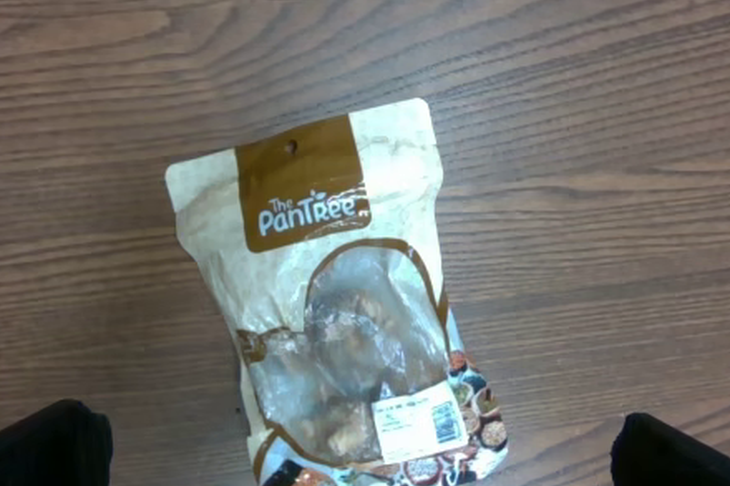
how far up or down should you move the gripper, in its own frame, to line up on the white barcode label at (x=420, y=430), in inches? 6.1 inches down
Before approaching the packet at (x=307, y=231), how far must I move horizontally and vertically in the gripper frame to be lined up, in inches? 1.1 inches left, 2.0 inches down
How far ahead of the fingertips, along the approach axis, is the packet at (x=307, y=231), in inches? 7.6 inches
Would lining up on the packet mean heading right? no
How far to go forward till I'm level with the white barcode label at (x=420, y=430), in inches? 6.1 inches
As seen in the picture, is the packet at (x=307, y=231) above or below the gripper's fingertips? above
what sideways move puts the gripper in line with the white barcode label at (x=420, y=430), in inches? 1.4 inches right
